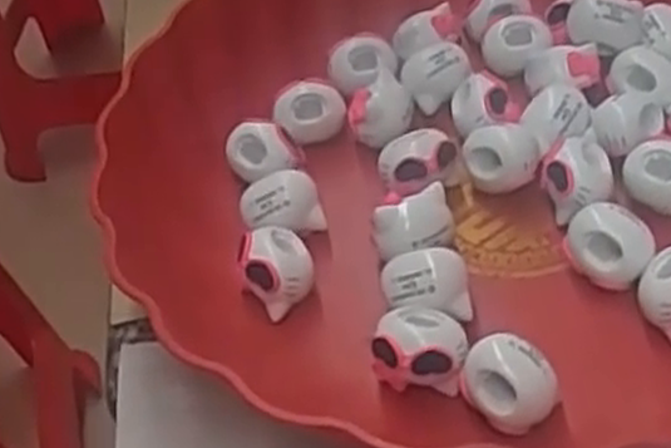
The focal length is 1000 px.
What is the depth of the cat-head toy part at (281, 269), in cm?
30.6
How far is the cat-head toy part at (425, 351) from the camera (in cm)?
28.1
